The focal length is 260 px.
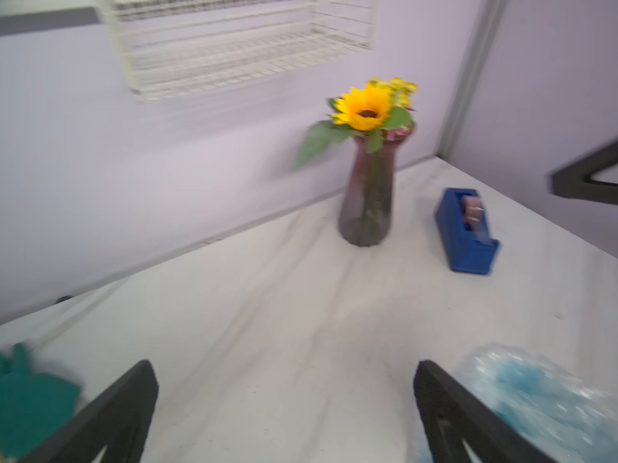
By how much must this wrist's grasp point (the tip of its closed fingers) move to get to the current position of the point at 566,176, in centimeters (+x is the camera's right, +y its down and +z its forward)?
(20.2, -8.9, 11.7)

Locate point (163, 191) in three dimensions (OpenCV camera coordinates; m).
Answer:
(-0.260, -0.067, 0.444)

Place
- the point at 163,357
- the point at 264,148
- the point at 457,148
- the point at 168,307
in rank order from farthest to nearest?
the point at 457,148
the point at 264,148
the point at 168,307
the point at 163,357

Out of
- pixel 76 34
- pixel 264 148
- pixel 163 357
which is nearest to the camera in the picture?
pixel 76 34

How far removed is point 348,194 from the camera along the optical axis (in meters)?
0.482

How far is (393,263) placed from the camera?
49.0 centimetres

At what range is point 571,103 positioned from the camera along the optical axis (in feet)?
1.809

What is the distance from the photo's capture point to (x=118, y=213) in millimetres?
426

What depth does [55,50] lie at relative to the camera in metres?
0.284

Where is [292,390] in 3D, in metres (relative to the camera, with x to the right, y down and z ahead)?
(-0.023, 0.197, 0.345)

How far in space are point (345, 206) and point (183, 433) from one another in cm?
40.2

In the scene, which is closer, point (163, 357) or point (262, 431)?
point (262, 431)

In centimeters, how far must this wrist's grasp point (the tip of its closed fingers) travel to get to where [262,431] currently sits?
28.6

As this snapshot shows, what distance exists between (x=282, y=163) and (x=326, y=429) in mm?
425

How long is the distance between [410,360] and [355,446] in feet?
0.413

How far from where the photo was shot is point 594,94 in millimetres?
521

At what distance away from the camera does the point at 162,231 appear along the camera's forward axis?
48.6cm

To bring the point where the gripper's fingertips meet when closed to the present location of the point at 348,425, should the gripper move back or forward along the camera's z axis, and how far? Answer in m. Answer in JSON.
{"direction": "forward", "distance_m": 0.226}

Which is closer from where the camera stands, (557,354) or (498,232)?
(557,354)

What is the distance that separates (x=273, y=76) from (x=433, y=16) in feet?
1.184

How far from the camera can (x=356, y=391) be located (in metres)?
0.347

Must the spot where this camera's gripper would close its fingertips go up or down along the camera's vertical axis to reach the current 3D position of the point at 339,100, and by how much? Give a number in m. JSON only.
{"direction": "up", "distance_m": 0.216}

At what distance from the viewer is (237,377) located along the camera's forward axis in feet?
1.163

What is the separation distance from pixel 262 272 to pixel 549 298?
1.536ft

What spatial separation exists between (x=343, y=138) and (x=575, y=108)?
52.3cm

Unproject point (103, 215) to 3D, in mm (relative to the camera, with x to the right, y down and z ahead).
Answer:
(-348, -25, 414)

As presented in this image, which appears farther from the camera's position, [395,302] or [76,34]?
[395,302]
